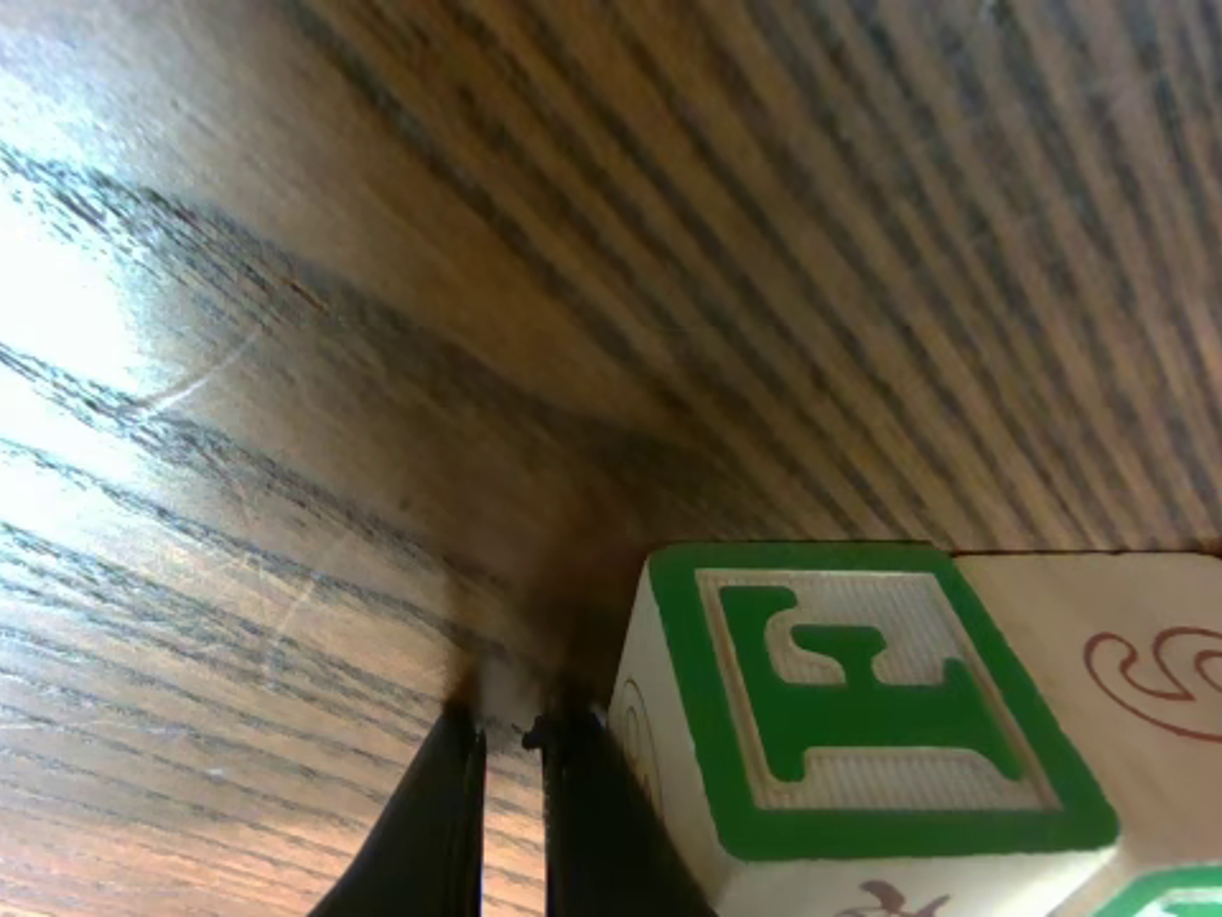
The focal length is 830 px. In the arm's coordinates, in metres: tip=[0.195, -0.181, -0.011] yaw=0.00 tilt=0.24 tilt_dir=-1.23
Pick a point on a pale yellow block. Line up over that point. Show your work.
Pale yellow block: at (1202, 747)
Going straight down, the gripper lands at: (497, 740)
Gap right in the picture: about 0.057 m
Gap up in the picture: about 0.025 m
Picture right, in the arm's axes = (cos(yaw), sin(yaw)) = (cos(0.00), sin(0.00)) = (1.000, 0.000)
Picture up, in the arm's axes = (-sin(yaw), cos(yaw)) = (0.000, 1.000)
Move = gap right * picture right + gap up * picture up = 0.057 * (1.000, 0.000) + 0.025 * (0.000, 1.000) = (0.057, 0.025) m
Target = tip + move = (0.195, -0.181) + (0.057, 0.025) = (0.252, -0.156) m
Distance to move = sqrt(0.057^2 + 0.025^2) = 0.062 m
Lined up before the move (within 0.02 m)? 0.062 >= 0.02, so no
